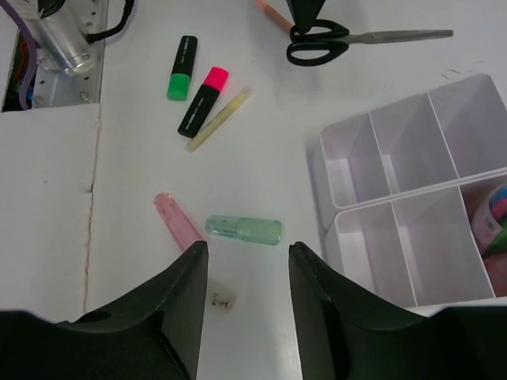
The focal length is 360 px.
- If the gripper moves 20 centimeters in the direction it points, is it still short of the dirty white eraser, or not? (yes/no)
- no
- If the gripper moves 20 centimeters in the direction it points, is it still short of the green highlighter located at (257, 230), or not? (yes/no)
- no
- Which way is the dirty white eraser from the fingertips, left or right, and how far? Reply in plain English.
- The side offset from the fingertips to the dirty white eraser works out to 3.1 centimeters to the left.
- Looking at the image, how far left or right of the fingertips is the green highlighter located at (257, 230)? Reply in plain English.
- Relative to the jaws, the side-to-side position of the green highlighter located at (257, 230) is 0.7 centimeters to the right.
